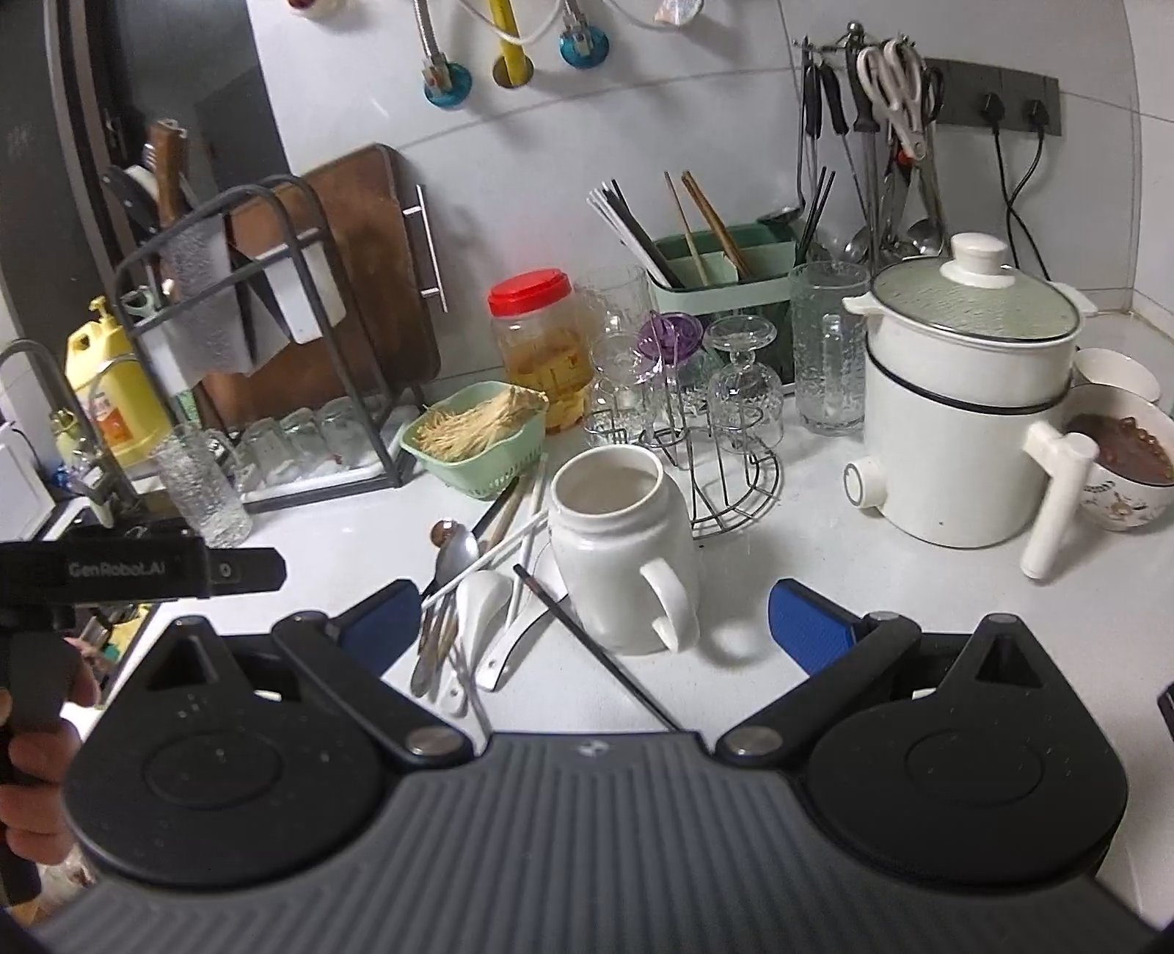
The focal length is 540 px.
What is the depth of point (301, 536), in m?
0.555
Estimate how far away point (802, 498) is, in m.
0.438
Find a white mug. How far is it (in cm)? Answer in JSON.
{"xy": [624, 544], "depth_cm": 29.5}
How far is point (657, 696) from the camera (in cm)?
32.0
